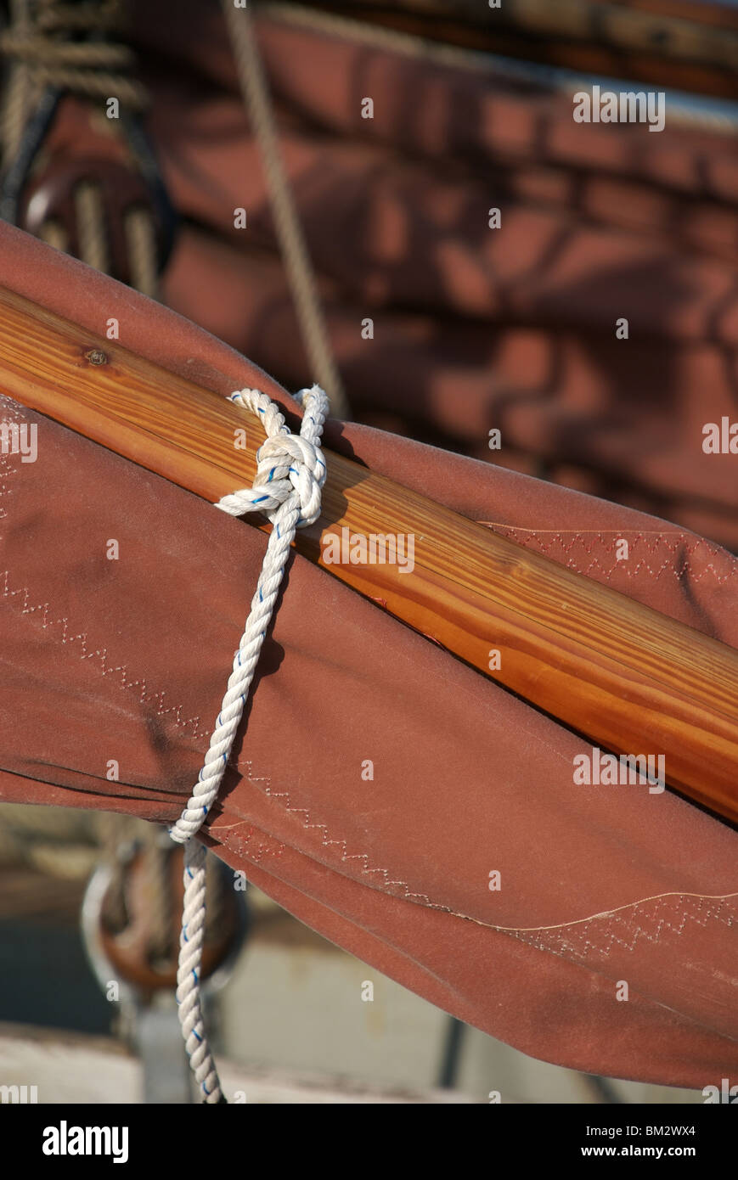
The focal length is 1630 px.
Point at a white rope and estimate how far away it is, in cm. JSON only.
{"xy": [287, 514], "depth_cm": 85.6}
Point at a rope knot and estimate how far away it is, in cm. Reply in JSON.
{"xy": [284, 460], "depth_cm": 86.4}
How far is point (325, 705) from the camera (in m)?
0.885
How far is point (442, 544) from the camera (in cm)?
89.7
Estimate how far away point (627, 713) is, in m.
0.912
